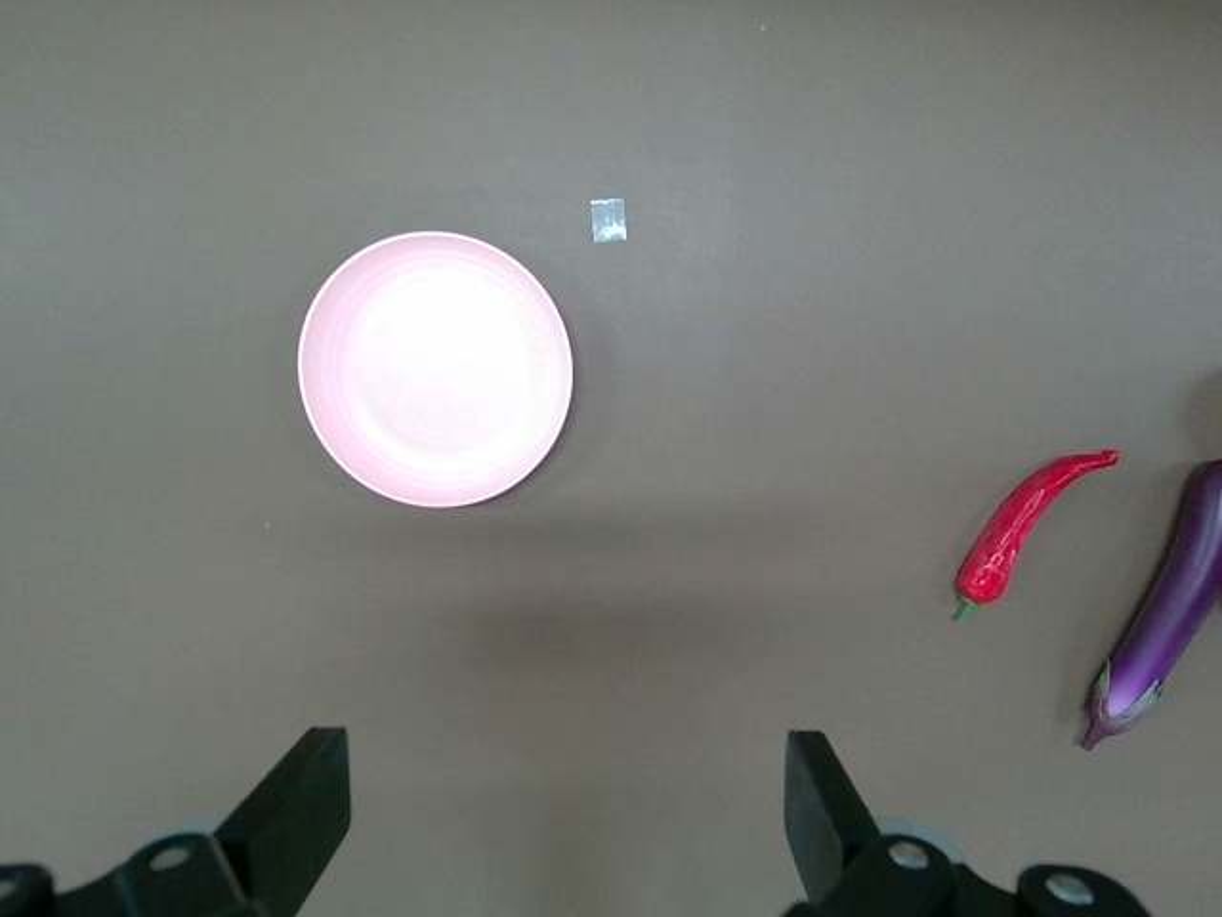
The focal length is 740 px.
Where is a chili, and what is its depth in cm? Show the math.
Location: (1022, 526)
Opposite edges: (959, 597), (1082, 455)
Apparent span = sqrt((1082 - 959)**2 + (597 - 455)**2) = 188 px
Real span ~ 14.2 cm
Distance = focal length * real span / apparent span = 740 * 14.2 / 188 = 55.9 cm
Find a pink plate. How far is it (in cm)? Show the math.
Location: (436, 369)
Opposite edges: (435, 232), (435, 507)
Apparent span = 507 - 232 = 275 px
Real span ~ 19.8 cm
Distance = focal length * real span / apparent span = 740 * 19.8 / 275 = 53.3 cm
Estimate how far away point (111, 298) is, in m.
0.547
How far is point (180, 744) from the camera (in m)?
0.602
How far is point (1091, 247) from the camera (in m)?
0.551
